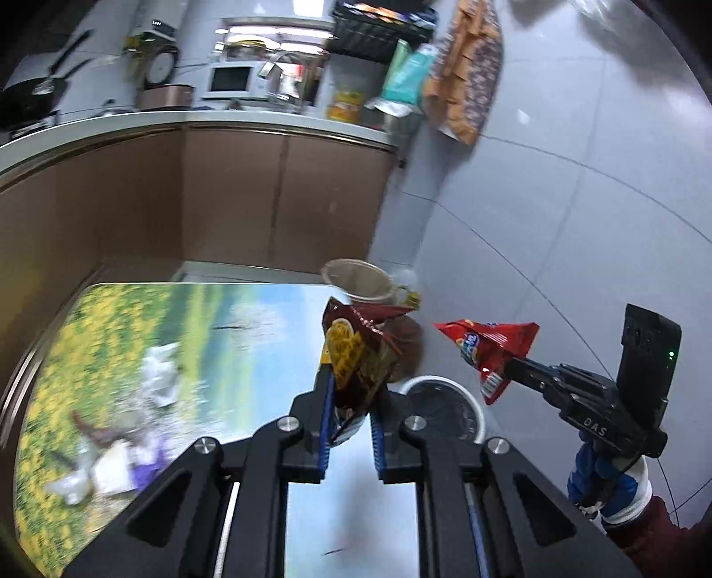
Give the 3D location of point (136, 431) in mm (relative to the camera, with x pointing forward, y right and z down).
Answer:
(227, -265, 163)

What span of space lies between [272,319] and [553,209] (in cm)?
62.3

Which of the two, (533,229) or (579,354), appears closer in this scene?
(579,354)

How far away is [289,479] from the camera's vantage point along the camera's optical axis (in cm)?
6.7

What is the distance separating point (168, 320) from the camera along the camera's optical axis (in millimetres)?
389

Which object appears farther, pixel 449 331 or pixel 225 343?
pixel 225 343

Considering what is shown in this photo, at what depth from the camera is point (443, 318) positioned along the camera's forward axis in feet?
2.870

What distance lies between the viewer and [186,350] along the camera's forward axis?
0.354 m

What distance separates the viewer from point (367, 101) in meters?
1.257

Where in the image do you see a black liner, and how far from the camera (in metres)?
(450, 409), 0.703 metres

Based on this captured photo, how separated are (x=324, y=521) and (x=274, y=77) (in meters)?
1.748

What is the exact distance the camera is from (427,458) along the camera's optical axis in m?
0.064

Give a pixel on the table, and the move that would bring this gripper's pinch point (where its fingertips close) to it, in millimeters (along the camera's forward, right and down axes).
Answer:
(249,338), offset (280, -162, 28)

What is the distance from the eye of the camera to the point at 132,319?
0.363m

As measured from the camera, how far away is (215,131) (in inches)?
33.36

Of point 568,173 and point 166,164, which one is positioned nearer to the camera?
point 568,173

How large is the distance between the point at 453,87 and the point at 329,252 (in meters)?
0.895

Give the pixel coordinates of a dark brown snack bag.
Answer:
[361, 356]

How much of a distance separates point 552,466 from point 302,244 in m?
1.223

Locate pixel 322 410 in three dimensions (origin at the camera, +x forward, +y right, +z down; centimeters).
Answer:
(8.9, -1.0, 3.8)
